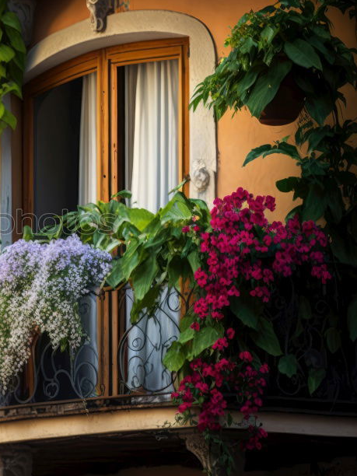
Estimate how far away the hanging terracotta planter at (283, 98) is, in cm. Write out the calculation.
Opposite edges: (293, 77), (261, 123)
Physical size ≈ 32.1 cm
Size in pixels = √((293 − 261)² + (123 − 77)²) = 56 px
Focal length ≈ 1600 px
Distance from the camera = focal length × physical size ÷ size in pixels = 1600 × 32.1 ÷ 56 = 917.1 cm
